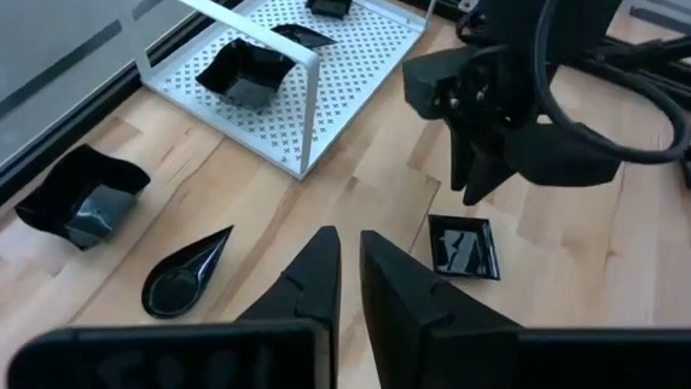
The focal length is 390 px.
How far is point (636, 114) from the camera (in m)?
0.50
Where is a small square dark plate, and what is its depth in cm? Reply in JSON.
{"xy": [462, 234], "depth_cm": 38.3}
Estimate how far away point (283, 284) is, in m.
0.07
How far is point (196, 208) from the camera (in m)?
0.39
